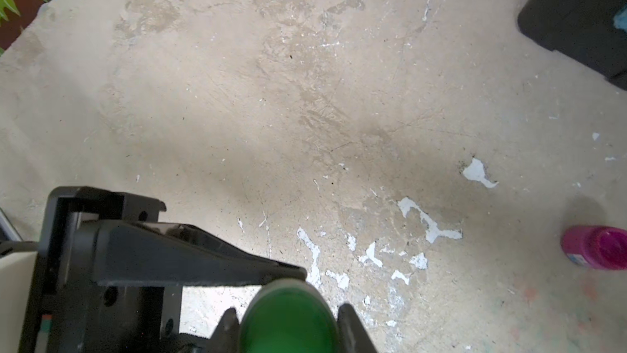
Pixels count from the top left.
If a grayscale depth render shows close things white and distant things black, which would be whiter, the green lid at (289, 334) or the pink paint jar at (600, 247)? The green lid
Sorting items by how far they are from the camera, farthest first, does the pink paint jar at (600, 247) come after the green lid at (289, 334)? No
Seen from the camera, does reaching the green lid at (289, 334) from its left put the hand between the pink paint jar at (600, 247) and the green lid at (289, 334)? No
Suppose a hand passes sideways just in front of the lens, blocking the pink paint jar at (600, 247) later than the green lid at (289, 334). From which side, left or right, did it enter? Left
